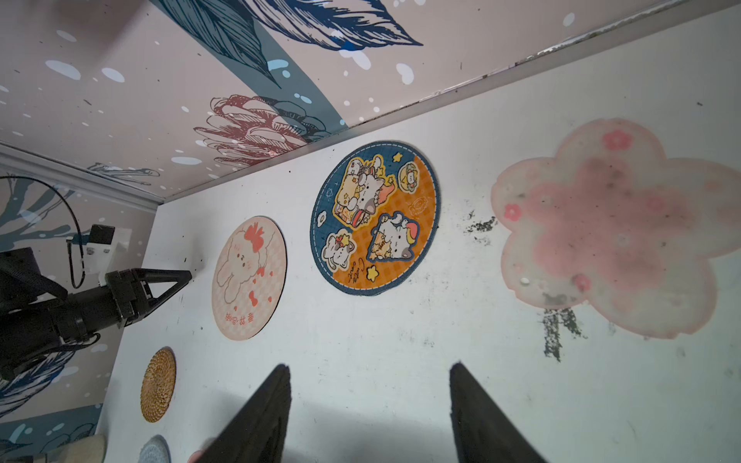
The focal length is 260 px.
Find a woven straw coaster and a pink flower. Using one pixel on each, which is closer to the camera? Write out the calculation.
Woven straw coaster: at (158, 384), depth ≈ 46.0 cm
Pink flower: at (621, 225), depth ≈ 19.5 cm
Compare the depths: 19.5 < 46.0
Answer: pink flower
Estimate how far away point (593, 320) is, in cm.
19.0
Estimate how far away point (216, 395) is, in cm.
37.8
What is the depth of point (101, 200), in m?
0.634
